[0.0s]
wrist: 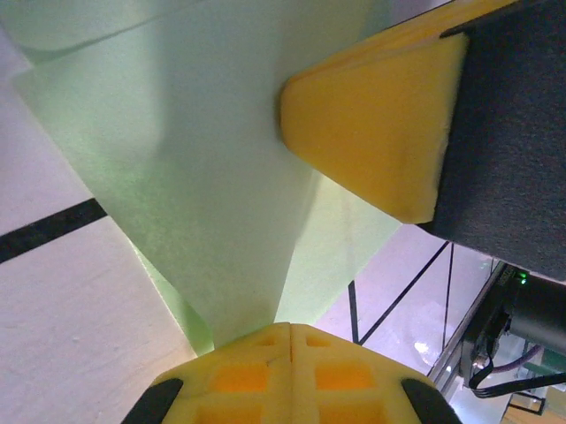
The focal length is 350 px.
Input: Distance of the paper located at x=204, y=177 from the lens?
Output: approx. 0.074 metres
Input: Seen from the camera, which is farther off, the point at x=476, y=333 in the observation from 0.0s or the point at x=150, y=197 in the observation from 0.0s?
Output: the point at x=476, y=333 in the observation from 0.0s
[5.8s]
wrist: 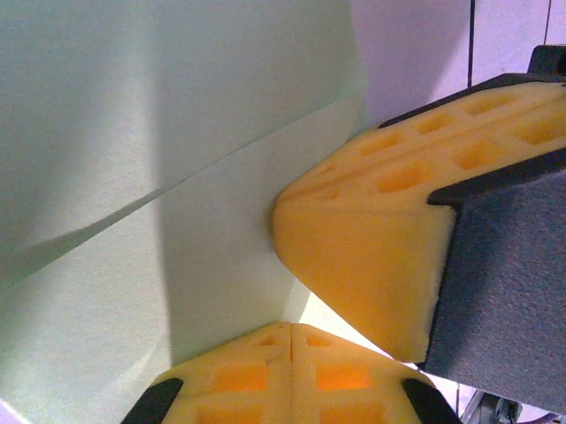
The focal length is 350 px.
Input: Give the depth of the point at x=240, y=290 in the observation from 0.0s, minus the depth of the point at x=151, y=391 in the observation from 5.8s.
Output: 0.029 metres
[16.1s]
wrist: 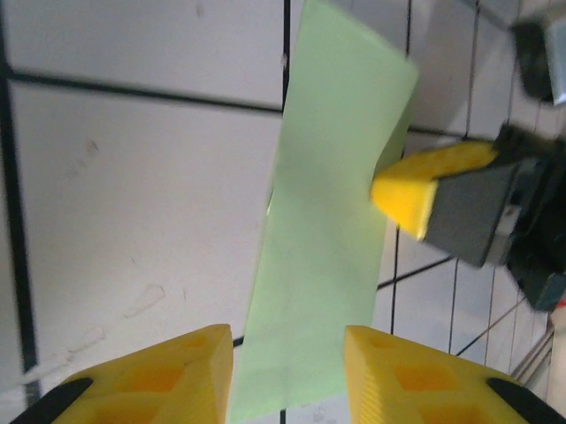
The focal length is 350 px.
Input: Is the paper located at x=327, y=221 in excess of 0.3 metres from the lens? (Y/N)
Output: N
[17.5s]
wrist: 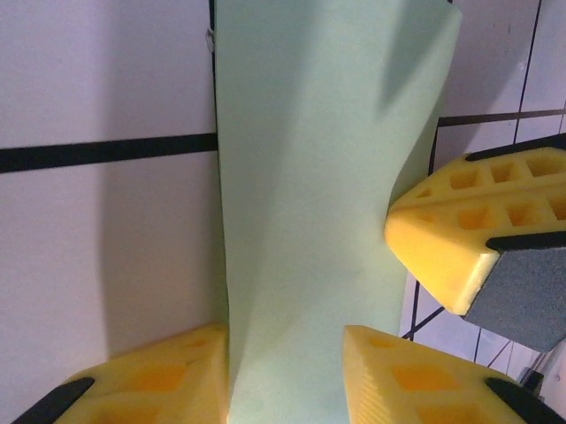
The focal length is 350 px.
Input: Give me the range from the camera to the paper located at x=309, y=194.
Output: approx. 0.103 metres
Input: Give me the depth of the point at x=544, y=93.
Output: approx. 0.224 metres
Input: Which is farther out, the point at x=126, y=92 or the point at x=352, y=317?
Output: the point at x=352, y=317
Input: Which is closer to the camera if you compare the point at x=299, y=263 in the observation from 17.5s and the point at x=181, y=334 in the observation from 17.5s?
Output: the point at x=181, y=334 in the observation from 17.5s
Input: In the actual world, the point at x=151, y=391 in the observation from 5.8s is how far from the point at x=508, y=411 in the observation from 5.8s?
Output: approx. 0.334 metres
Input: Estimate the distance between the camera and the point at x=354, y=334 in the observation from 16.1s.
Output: approx. 0.083 metres
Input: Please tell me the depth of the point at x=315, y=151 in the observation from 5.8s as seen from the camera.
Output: approx. 0.088 metres
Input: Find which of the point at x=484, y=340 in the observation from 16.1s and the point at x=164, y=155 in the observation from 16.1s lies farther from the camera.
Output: the point at x=484, y=340 in the observation from 16.1s
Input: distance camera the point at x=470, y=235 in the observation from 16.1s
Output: approx. 0.176 metres
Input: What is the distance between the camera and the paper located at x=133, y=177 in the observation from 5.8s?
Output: approx. 0.059 metres
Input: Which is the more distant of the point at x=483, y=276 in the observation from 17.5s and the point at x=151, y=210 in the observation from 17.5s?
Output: the point at x=483, y=276 in the observation from 17.5s
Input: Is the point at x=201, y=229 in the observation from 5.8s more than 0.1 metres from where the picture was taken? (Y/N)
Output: N
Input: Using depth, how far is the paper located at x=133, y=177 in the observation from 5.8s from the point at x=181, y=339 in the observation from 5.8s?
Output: approx. 0.035 metres
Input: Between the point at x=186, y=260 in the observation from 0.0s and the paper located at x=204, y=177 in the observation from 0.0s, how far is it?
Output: approx. 0.018 metres
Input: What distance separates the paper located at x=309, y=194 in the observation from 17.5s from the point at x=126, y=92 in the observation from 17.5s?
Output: approx. 0.056 metres
